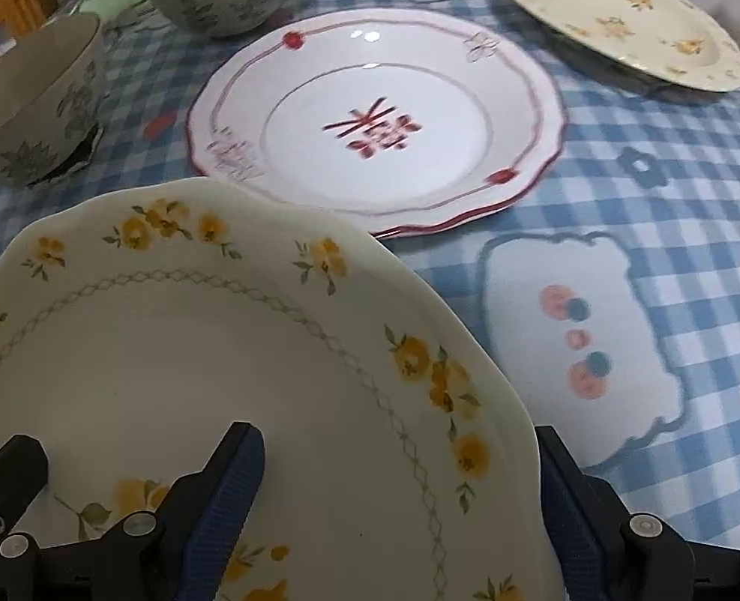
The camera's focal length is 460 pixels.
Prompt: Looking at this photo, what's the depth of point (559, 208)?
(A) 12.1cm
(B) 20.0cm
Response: B

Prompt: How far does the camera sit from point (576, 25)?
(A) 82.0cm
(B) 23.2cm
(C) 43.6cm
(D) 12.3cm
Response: B

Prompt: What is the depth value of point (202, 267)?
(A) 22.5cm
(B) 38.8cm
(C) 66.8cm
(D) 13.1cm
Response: D

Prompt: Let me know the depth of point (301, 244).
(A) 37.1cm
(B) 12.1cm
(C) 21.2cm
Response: B

